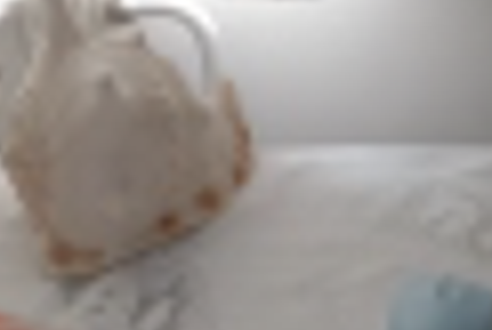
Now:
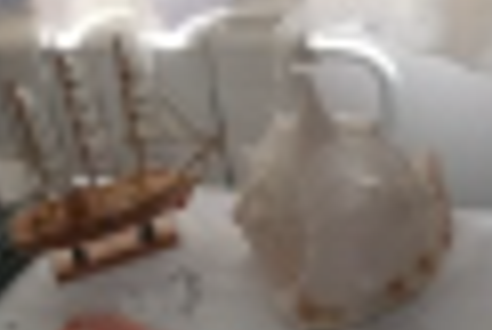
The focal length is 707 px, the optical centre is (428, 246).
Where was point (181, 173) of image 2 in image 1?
out of view
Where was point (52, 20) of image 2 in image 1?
out of view
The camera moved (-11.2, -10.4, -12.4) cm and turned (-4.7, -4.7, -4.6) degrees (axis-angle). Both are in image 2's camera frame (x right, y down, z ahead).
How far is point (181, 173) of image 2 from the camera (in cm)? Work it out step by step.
Same point in image 1: out of view, so can't triangulate
Estimated depth ~ 62.2 cm
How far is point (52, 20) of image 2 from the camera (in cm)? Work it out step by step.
Same point in image 1: out of view, so can't triangulate
Estimated depth ~ 76.9 cm
